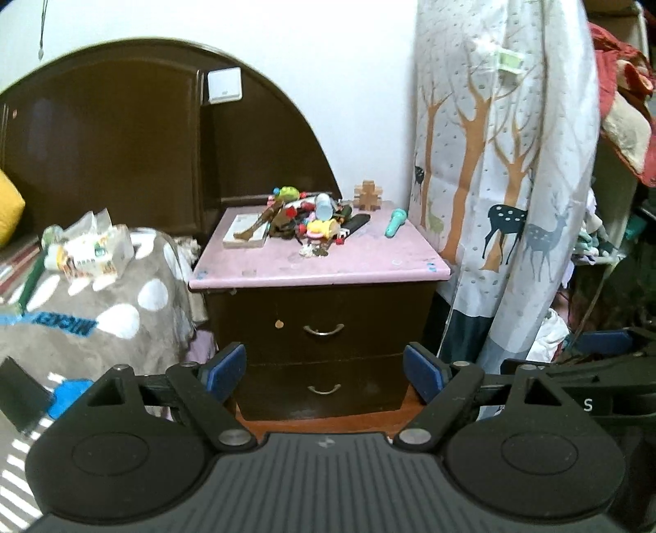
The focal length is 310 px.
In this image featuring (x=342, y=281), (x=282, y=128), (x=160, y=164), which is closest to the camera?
(x=342, y=281)

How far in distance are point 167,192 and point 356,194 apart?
0.474m

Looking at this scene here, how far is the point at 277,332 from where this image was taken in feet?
1.922

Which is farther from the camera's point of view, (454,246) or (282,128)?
(282,128)

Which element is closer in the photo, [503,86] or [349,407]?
[503,86]

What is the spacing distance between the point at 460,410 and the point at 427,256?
546 mm

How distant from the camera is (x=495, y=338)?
1.744 ft

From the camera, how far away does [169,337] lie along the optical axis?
48.2 centimetres

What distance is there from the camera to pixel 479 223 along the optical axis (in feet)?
1.619

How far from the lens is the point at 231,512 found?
0.038m

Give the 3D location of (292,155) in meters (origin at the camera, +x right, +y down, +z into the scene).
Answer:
(-0.087, -0.310, 0.760)

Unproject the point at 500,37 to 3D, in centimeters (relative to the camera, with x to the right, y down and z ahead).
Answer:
(27.9, -37.8, 31.8)

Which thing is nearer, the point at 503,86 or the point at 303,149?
the point at 503,86

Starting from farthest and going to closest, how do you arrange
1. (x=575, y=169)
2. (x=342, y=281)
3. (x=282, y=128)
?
(x=282, y=128)
(x=342, y=281)
(x=575, y=169)

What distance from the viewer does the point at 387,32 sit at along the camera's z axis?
2.007 feet

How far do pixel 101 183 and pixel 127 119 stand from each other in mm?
172

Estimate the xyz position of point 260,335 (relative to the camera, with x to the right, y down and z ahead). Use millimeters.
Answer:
(-128, 122, 587)

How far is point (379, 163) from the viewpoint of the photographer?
0.818 metres

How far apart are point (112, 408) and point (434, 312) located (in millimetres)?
672

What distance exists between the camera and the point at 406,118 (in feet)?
2.469

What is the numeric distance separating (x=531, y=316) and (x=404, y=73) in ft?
2.210

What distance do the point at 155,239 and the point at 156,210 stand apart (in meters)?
0.087

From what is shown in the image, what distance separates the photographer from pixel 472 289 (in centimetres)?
55.3
